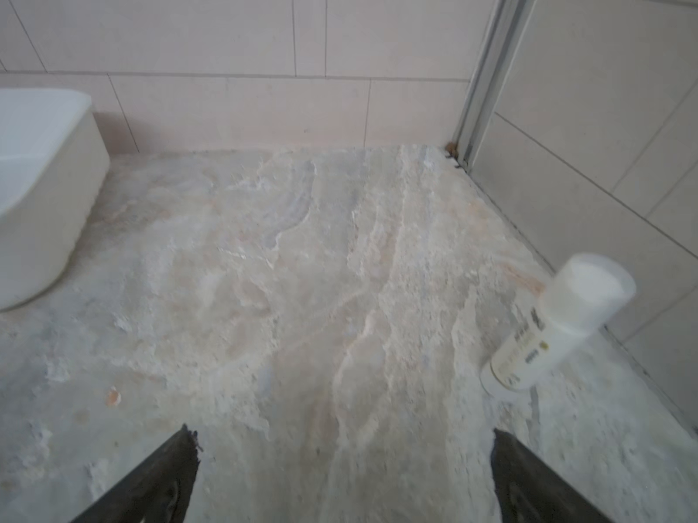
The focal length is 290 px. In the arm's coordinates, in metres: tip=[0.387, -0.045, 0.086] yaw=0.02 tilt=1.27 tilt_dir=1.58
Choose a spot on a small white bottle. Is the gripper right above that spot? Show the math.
Small white bottle: pixel (558, 325)
Where the gripper would land: (330, 506)
Gap right in the image ≈ 0.103 m
Gap up in the image ≈ 0.051 m
Image right, in the arm's axes = (cos(yaw), sin(yaw)) = (cos(0.02), sin(0.02)) = (1.000, 0.020)
Image up, in the arm's axes = (-sin(yaw), cos(yaw)) = (-0.020, 1.000)
Move = gap right * image right + gap up * image up = 0.103 * (1.000, 0.020) + 0.051 * (-0.020, 1.000) = (0.102, 0.053) m
Goal = tip + move = (0.387, -0.045) + (0.102, 0.053) = (0.489, 0.008) m
Length of the move = sqrt(0.102^2 + 0.053^2) = 0.115 m
Lined up (within 0.02 m)? 0.115 >= 0.02, so no
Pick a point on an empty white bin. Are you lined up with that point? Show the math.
Empty white bin: pixel (28, 235)
Where the gripper would land: (330, 506)
Gap right in the image ≈ -0.198 m
Gap up in the image ≈ 0.124 m
Image right, in the arm's axes = (cos(yaw), sin(yaw)) = (cos(0.02), sin(0.02)) = (1.000, 0.020)
Image up, in the arm's axes = (-sin(yaw), cos(yaw)) = (-0.020, 1.000)
Move = gap right * image right + gap up * image up = -0.198 * (1.000, 0.020) + 0.124 * (-0.020, 1.000) = (-0.200, 0.120) m
Goal = tip + move = (0.387, -0.045) + (-0.200, 0.120) = (0.187, 0.075) m
Length of the move = sqrt((-0.200)^2 + 0.120^2) = 0.233 m
Lined up (within 0.02 m)? 0.233 >= 0.02, so no
